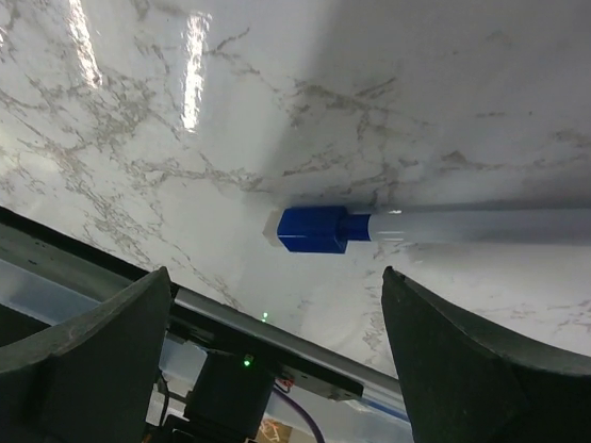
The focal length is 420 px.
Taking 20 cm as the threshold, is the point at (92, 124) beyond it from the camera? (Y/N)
N
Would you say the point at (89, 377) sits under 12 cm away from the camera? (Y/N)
Y
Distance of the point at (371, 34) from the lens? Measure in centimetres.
Around 8.7 cm.
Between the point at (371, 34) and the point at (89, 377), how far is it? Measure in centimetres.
Close to 9.2 cm.
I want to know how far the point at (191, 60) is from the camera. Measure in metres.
About 0.109 m from the camera.
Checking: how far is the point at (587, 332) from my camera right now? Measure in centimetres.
Roughly 16.0 cm from the viewpoint.
